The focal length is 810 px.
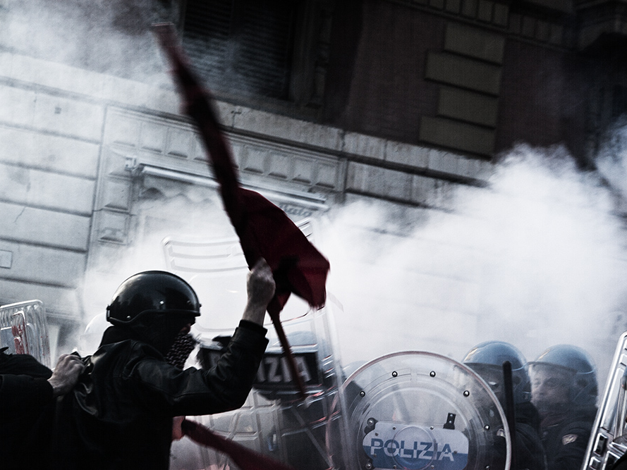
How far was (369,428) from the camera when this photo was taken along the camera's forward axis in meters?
2.47

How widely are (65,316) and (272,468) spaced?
3703mm

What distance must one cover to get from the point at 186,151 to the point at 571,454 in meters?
3.62

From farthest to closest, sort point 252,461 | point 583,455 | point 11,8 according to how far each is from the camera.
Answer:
point 11,8 → point 583,455 → point 252,461

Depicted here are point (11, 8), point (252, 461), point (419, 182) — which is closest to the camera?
point (252, 461)

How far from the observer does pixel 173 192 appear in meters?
5.82

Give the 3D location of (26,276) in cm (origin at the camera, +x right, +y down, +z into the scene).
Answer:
(-192, 28, 543)

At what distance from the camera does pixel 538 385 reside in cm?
395

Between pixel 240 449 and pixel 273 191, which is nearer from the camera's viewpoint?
pixel 240 449

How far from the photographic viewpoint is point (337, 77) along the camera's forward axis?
662cm

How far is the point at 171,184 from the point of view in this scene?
5823 millimetres

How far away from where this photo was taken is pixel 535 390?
392 centimetres

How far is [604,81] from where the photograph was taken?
24.1 ft

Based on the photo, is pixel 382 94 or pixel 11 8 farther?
pixel 382 94

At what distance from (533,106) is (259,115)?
2.61 metres

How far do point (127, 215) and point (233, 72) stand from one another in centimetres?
145

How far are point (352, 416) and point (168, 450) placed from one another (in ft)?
2.56

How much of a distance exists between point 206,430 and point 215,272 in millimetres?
638

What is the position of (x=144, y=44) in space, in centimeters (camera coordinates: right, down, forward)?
(-120, -136, 575)

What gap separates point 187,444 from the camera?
8.08 feet

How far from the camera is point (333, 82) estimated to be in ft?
21.7

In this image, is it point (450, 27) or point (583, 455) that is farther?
point (450, 27)

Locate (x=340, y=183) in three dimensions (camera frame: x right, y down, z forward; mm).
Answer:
(210, -403, 6311)
